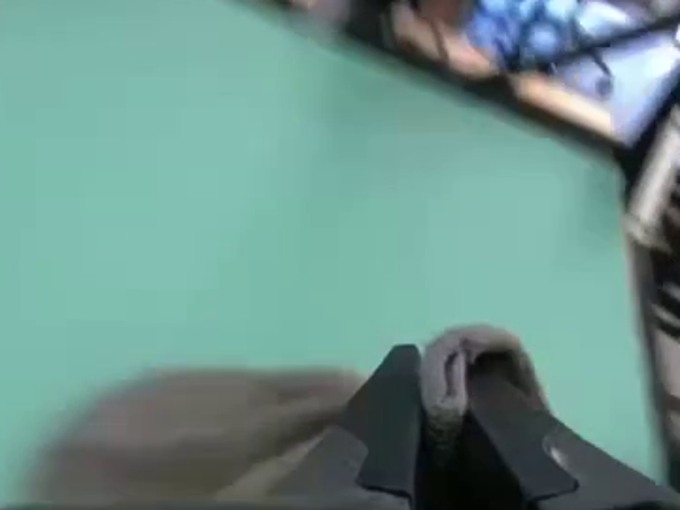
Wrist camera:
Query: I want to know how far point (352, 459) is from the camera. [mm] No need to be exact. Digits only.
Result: 66
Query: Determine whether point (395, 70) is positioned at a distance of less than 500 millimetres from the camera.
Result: no
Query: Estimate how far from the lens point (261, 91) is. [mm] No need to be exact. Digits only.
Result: 702
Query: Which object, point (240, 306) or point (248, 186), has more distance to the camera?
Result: point (248, 186)
